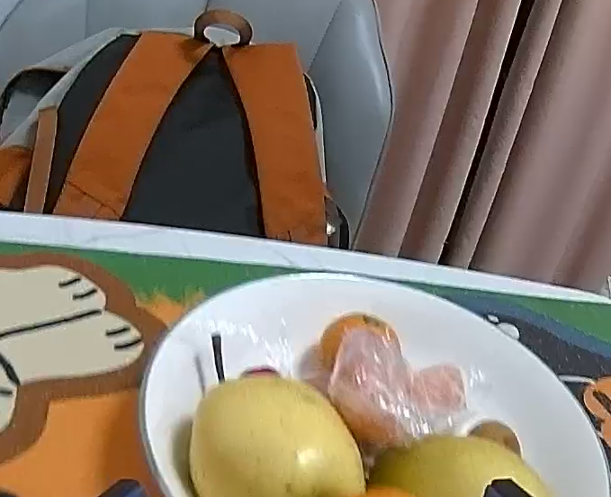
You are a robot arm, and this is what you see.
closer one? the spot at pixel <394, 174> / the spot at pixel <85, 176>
the spot at pixel <85, 176>
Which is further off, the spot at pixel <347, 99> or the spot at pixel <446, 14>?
the spot at pixel <446, 14>
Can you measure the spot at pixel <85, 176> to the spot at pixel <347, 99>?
29.1 cm
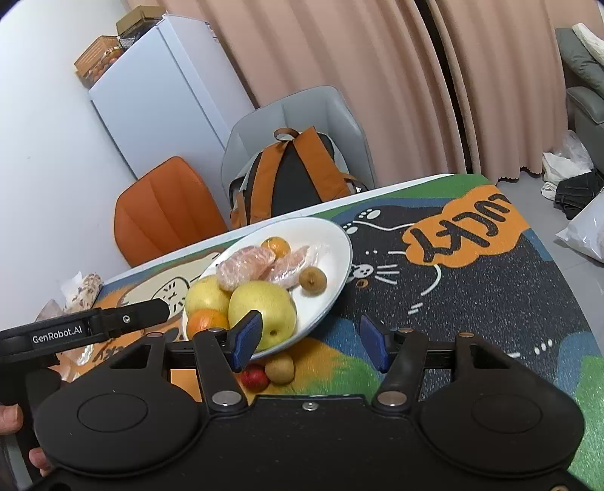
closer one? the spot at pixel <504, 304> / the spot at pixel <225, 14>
the spot at pixel <504, 304>
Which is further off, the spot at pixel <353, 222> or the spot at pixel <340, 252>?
the spot at pixel <353, 222>
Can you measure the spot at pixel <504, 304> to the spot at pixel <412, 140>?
134.6 cm
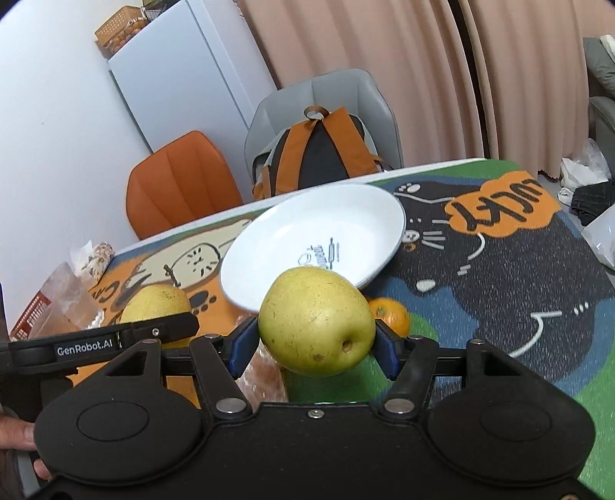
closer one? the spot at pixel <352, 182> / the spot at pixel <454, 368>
the spot at pixel <454, 368>
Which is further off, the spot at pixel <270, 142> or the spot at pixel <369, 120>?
the spot at pixel <270, 142>
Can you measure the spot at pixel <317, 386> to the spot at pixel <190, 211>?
105.4 cm
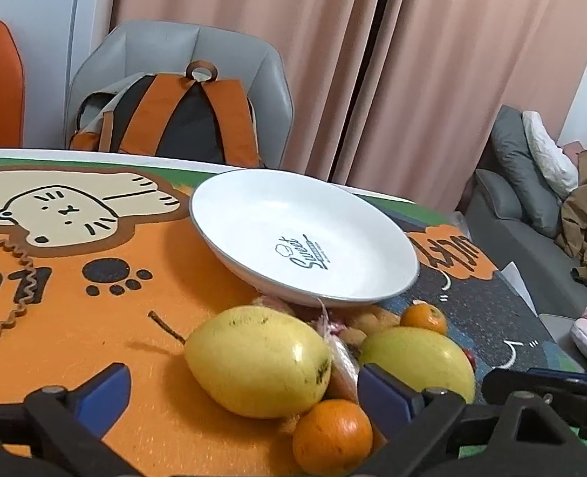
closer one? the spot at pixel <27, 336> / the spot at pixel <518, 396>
the spot at pixel <518, 396>
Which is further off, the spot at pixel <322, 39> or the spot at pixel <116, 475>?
the spot at pixel <322, 39>
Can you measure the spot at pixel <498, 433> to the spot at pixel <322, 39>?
159.0 cm
